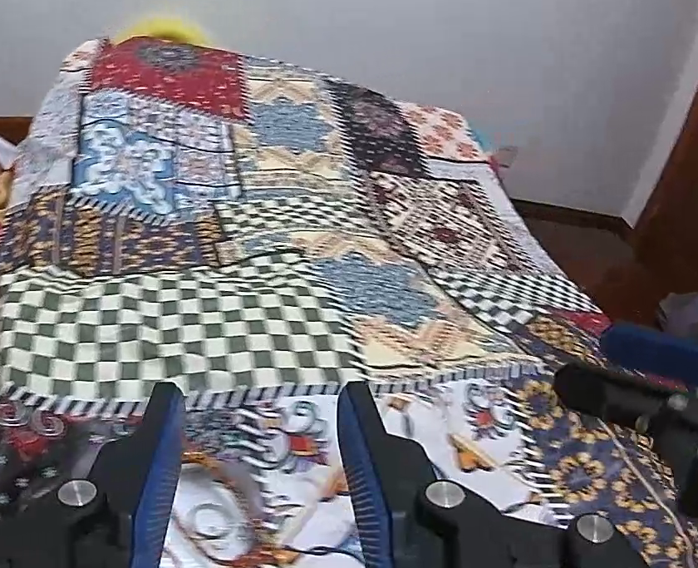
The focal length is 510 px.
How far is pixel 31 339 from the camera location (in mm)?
283

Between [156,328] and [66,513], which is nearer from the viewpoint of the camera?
[66,513]

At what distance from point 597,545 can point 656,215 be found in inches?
93.29

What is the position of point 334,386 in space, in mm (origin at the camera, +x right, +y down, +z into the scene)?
(-9, 67, 330)

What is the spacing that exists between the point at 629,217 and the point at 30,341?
8.304 ft

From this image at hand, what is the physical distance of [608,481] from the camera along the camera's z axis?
0.317 metres

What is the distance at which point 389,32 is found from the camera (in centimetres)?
146.0

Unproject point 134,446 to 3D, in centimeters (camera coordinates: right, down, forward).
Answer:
(-4.1, 3.2, 8.9)

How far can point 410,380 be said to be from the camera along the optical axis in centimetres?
35.7

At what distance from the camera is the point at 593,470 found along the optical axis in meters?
0.328

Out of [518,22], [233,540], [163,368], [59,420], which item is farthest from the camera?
[518,22]

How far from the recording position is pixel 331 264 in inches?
18.96

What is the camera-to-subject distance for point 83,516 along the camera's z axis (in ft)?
0.221

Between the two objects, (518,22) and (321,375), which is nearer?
(321,375)

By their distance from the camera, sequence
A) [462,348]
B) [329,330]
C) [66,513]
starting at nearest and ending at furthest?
[66,513]
[329,330]
[462,348]

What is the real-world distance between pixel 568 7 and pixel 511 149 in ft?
1.976

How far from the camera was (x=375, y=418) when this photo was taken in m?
0.108

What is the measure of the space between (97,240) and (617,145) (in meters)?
2.184

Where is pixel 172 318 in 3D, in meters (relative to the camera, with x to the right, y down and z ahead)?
(-0.123, 0.024, 0.343)

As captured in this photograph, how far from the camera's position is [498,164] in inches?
73.44

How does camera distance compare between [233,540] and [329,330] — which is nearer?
[233,540]

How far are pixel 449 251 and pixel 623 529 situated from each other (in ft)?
1.464

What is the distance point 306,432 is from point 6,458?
0.584ft
